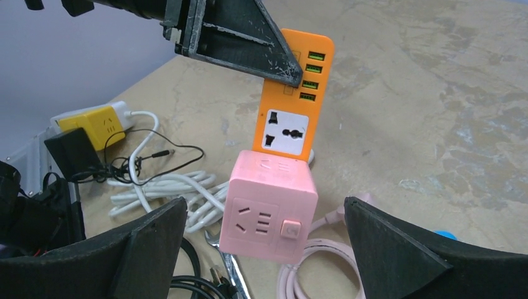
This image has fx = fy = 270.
**Is the socket near (x=286, y=124) more than 1 cm off-axis relative to the gripper?
a. Yes b. No**
a. Yes

**Where the pink plug near (x=272, y=193) currently is, that's where the socket near (x=286, y=124) should go; what's the move in the camera's left/right, up/down and forward/back directions?
a. left by 1.2 cm, down by 4.8 cm and back by 4.6 cm b. left by 1.2 cm, up by 4.8 cm and back by 4.6 cm**
a. left by 1.2 cm, down by 4.8 cm and back by 4.6 cm

